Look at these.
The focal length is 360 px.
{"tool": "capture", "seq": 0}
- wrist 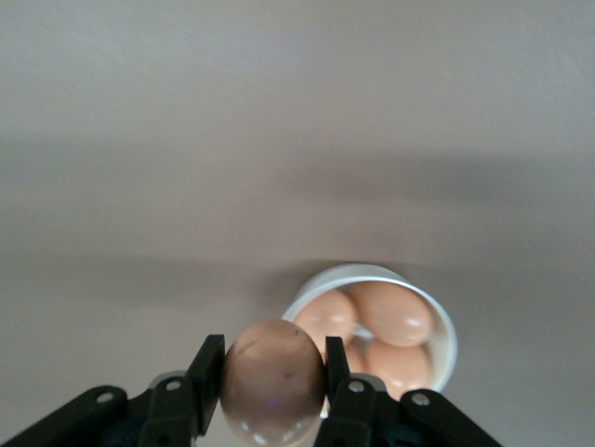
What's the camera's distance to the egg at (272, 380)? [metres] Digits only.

0.131

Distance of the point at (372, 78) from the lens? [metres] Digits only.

0.226

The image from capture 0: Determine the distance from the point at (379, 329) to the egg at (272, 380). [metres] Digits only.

0.122

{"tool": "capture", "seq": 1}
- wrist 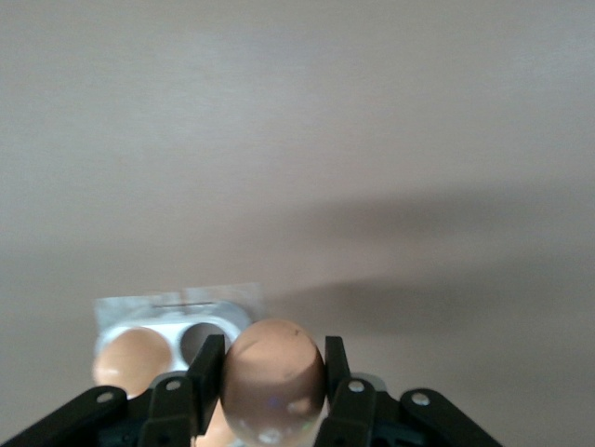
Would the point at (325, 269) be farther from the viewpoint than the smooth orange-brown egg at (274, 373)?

yes

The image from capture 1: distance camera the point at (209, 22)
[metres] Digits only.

0.238

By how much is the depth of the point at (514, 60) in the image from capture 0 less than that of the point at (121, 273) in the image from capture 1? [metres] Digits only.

0.054

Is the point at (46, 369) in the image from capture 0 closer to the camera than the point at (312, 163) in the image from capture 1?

no

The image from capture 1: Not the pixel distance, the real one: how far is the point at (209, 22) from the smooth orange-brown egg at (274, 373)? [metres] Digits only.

0.223

